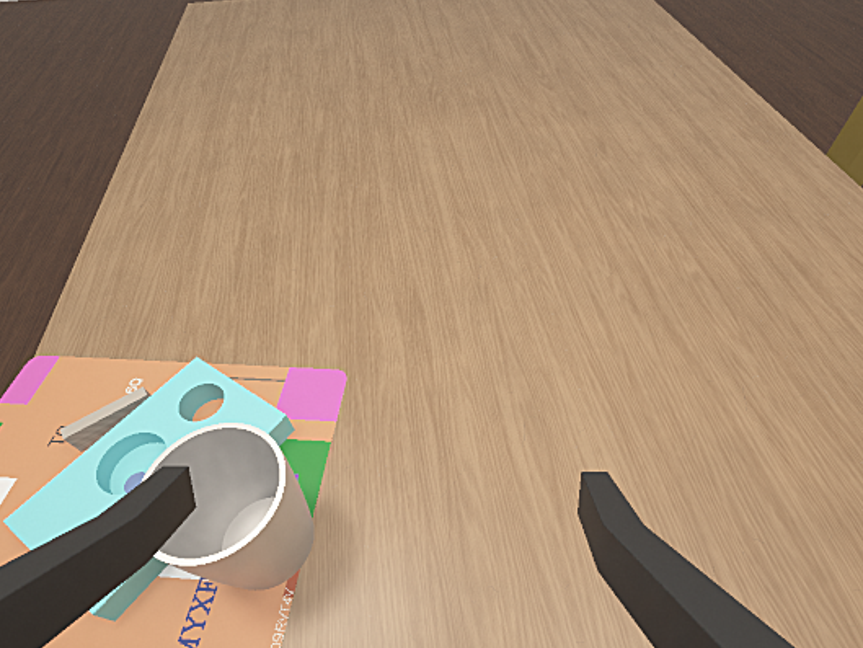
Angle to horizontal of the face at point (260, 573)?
85°
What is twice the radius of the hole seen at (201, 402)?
3.6 cm
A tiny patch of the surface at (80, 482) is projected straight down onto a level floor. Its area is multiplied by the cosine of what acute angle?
0°
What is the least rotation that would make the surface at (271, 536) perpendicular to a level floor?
2°
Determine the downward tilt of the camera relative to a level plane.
49°
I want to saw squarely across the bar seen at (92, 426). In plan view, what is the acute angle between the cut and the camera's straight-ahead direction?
36°
